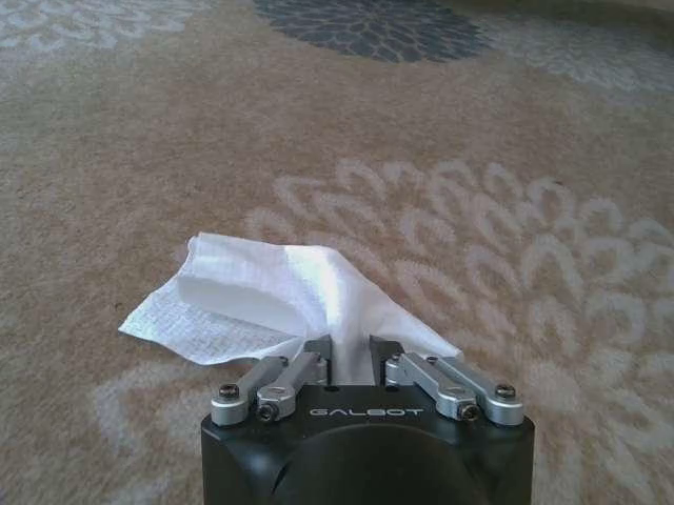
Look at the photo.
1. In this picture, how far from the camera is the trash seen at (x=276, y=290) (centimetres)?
22.2
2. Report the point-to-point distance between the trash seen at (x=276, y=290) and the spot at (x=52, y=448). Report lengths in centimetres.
11.9
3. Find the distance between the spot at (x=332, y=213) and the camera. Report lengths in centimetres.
30.3
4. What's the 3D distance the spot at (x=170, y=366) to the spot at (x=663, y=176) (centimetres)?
47.4
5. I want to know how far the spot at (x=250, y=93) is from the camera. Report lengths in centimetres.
41.8
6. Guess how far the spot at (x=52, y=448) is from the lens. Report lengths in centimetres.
17.3
